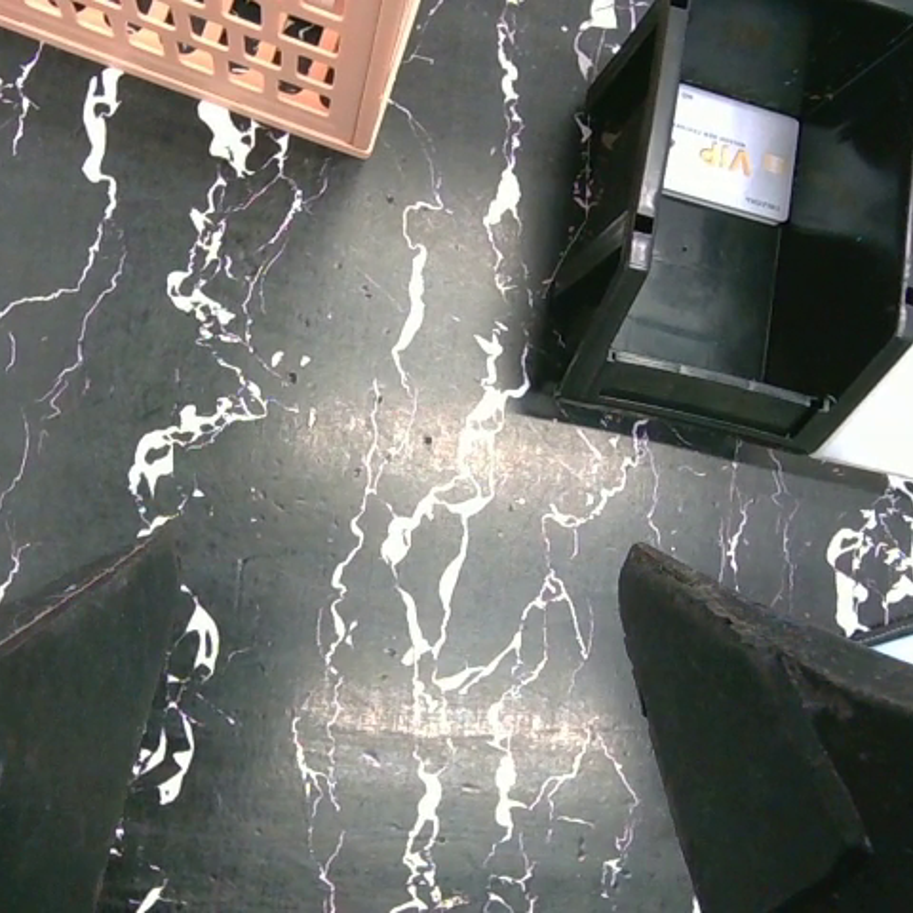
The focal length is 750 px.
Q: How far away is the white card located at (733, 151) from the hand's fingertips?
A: From the end effector fingertips to the white card located at (733, 151) it is 307 mm.
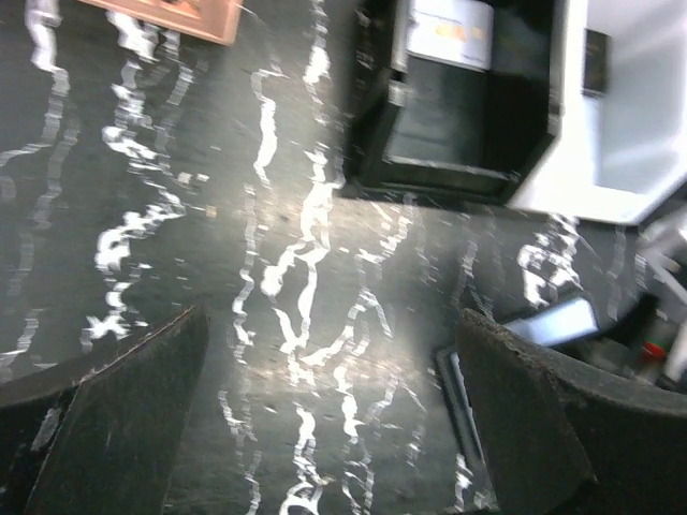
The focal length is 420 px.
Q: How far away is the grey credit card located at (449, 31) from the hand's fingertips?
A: From the end effector fingertips to the grey credit card located at (449, 31) it is 283 mm.
